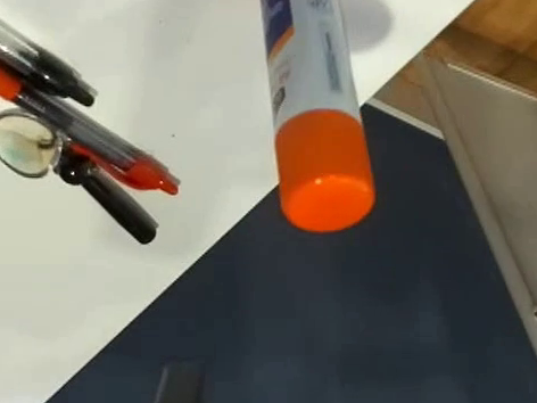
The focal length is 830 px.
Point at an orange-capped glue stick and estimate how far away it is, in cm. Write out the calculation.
Location: (327, 181)
Endpoints: (271, 90), (351, 78)
Span in pixels = √((351 - 271)² + (90 - 78)²) = 81 px
True span ≈ 2.4 cm
Distance from the camera = focal length · true span / span in pixels = 830 · 2.4 / 81 = 24.6 cm
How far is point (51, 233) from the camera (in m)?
0.40
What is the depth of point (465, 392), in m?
1.01
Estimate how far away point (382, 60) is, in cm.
32.5
